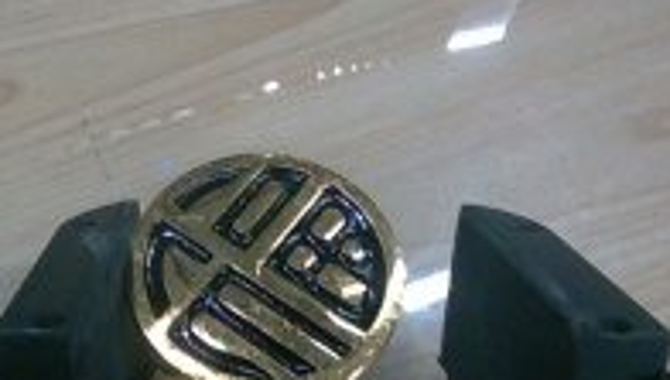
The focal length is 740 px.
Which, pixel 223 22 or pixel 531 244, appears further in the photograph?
pixel 223 22

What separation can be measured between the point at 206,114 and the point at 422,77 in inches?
1.72

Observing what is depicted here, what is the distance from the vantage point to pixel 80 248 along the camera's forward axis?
0.275ft

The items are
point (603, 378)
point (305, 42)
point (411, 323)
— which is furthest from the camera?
point (305, 42)

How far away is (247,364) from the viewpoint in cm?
8.3

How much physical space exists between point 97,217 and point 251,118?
54 millimetres

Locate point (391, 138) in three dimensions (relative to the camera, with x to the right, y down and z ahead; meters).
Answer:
(0.010, -0.009, 0.143)

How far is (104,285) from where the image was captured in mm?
78

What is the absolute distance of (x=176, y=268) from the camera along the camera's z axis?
0.088 meters

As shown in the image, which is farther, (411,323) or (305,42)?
(305,42)

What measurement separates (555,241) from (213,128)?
6.9 cm

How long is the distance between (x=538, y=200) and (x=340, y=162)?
3.6 centimetres

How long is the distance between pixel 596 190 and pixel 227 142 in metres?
0.068

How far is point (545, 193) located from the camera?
14.1cm

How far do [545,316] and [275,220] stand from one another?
0.034 m

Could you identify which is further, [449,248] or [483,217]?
[449,248]

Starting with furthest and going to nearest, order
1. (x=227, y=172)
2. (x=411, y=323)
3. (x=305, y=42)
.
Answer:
(x=305, y=42) > (x=411, y=323) > (x=227, y=172)

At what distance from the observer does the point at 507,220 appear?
99mm

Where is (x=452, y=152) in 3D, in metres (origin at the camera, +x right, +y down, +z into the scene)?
(0.021, -0.007, 0.143)

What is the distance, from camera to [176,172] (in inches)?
5.19

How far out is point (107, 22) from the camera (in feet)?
0.492

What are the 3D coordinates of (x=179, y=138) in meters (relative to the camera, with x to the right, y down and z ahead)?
(-0.029, -0.010, 0.136)

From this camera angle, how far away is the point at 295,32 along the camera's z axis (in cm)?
15.5
